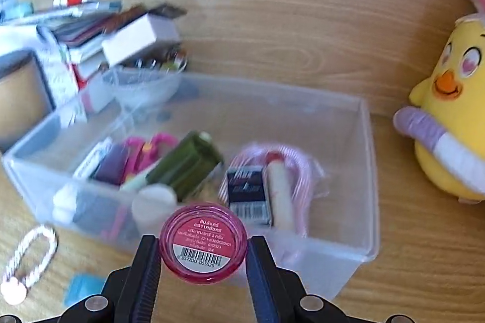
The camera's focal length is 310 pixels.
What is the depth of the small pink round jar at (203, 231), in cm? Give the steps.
True size ≈ 3.3 cm
Endpoints: (203, 203), (203, 283)
Apparent size = 283 − 203 = 80 px
Distance = focal length × true size / apparent size = 310 × 3.3 / 80 = 12.8 cm
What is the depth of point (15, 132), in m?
0.308
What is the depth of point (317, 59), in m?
0.330
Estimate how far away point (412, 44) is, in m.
0.267
